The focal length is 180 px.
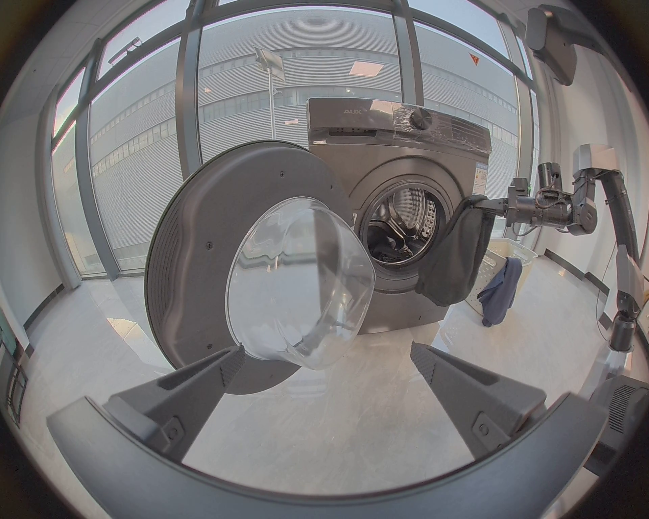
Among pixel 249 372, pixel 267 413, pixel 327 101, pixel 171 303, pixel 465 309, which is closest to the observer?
pixel 171 303

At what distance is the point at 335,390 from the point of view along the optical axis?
52.3 centimetres

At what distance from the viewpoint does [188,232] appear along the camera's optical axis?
13.8 centimetres

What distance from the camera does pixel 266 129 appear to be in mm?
949

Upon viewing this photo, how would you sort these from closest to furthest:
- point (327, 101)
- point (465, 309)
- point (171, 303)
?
point (171, 303), point (327, 101), point (465, 309)

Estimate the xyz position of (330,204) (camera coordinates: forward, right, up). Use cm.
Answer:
(33.2, 1.2, 10.6)

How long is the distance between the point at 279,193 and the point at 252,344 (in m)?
0.212

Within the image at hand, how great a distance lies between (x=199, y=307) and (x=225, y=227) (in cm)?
9.0

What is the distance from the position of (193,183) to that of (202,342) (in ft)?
0.565

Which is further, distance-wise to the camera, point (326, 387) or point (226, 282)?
point (326, 387)

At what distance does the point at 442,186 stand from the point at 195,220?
1.975ft

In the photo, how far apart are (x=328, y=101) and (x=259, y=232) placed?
38.2 centimetres

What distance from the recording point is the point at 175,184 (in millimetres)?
884

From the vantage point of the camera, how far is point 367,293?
0.360 metres

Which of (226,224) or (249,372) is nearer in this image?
(226,224)

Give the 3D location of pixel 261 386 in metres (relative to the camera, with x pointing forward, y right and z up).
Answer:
(0.267, -0.114, -0.234)

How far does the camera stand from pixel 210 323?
0.567ft

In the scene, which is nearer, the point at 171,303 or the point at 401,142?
the point at 171,303

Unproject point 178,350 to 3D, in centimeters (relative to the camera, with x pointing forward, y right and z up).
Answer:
(14.1, -15.6, -9.9)

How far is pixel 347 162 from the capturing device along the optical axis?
40.9 cm

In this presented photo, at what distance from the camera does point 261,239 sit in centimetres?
20.9

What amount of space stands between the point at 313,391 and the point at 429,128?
88.4 cm

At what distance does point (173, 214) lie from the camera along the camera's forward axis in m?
0.132
